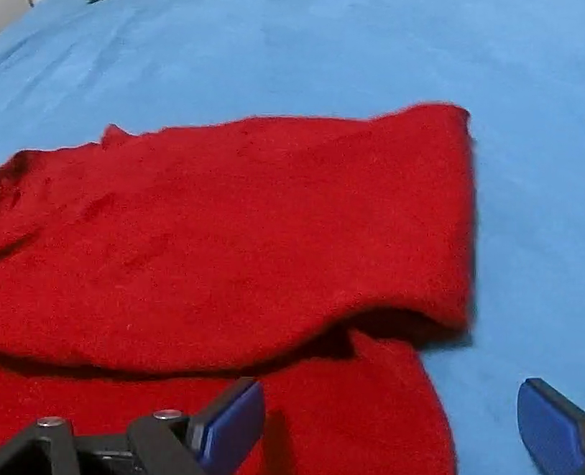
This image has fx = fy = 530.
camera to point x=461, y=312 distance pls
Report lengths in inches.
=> Approximately 6.4 in.
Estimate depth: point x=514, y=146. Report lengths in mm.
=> Estimated at 251 mm.
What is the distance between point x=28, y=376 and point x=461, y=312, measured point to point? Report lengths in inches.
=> My estimate is 6.5 in.
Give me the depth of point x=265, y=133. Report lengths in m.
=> It's 0.302 m away.
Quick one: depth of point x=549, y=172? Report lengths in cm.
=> Somewhere near 22.7 cm.
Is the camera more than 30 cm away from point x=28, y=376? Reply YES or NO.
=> NO.
